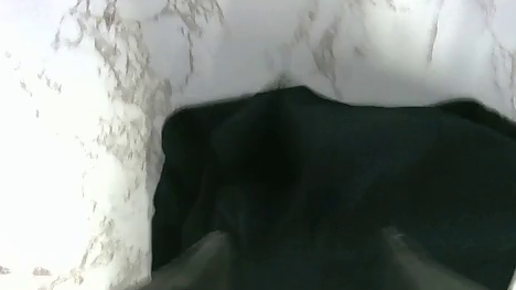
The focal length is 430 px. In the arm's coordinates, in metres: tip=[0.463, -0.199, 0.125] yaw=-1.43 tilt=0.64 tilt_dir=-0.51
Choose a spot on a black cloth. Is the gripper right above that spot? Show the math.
Black cloth: at (273, 143)
Where the gripper would land: (233, 161)
Error right in the picture ≈ 0.023 m
Error up in the picture ≈ 0.006 m
Picture right, in the arm's axes = (cos(yaw), sin(yaw)) = (cos(-1.43), sin(-1.43)) = (0.140, -0.990)
Picture up, in the arm's axes = (-sin(yaw), cos(yaw)) = (0.990, 0.140)
Move = error right * picture right + error up * picture up = 0.023 * (0.140, -0.990) + 0.006 * (0.990, 0.140) = (0.009, -0.022) m
New position = tip + move = (0.463, -0.199) + (0.009, -0.022) = (0.472, -0.221) m
Distance to move = sqrt(0.009^2 + (-0.022)^2) = 0.024 m
Lined up (within 0.02 m)? 0.024 >= 0.02, so no
